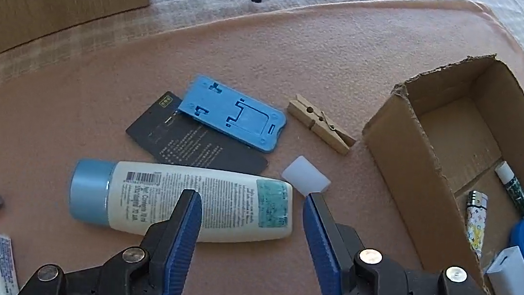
Q1. If the black card at <192, 144> and the small white block at <304, 176> swapped places, which way would the black card at <192, 144> have to move across the image, right or left?
A1. Right.

Q2. Which side of the frame, left or right, would you cut away to lose the black card at <192, 144> while keeping the small white block at <304, 176>?
A2. Left.

Q3. In a coordinate system for this image where y increases upward, would the wooden clothespin get a higher y value than the small white block at <304, 176>?
A3. Yes.

